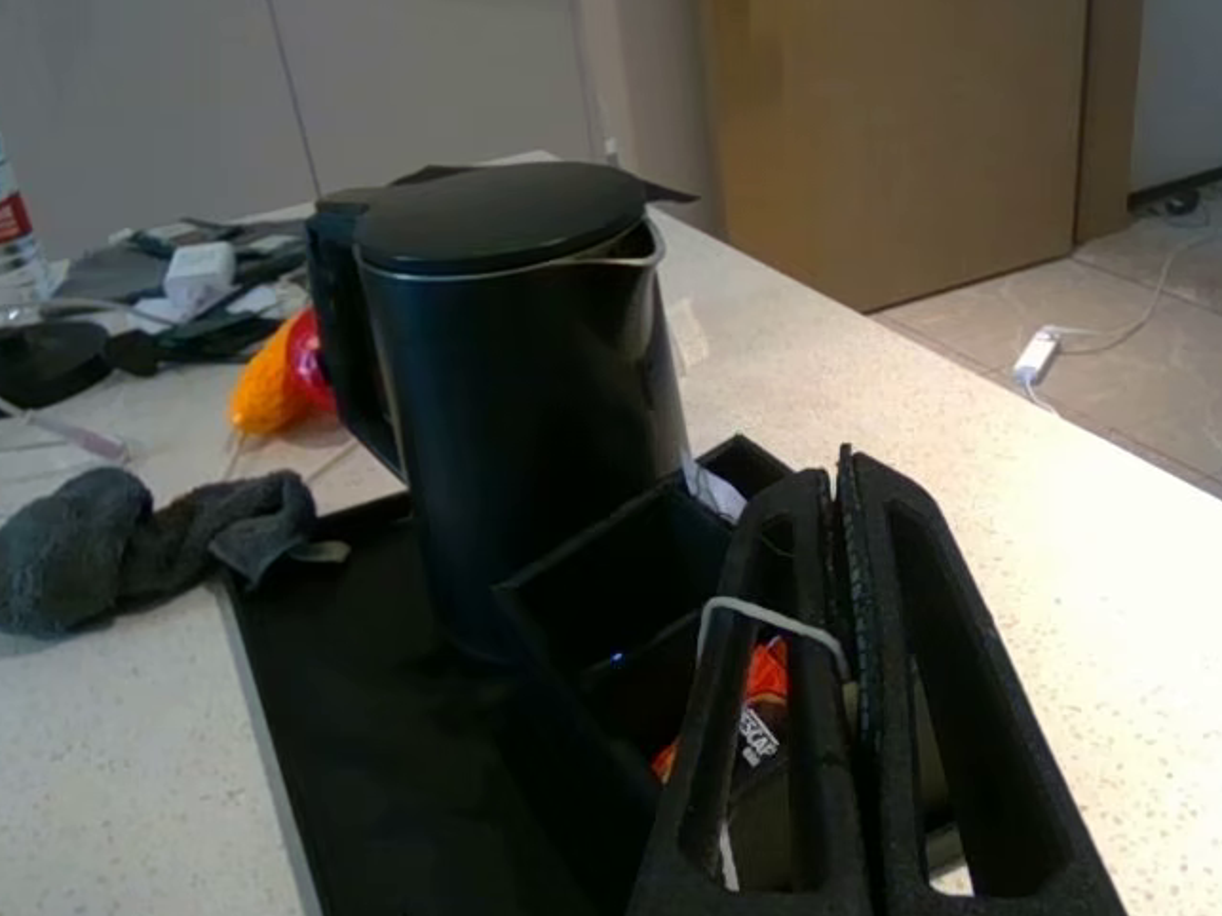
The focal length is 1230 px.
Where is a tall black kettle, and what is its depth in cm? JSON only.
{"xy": [481, 268], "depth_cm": 44.8}
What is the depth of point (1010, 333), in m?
2.581
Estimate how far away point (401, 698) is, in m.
0.532
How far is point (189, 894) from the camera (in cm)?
45.3
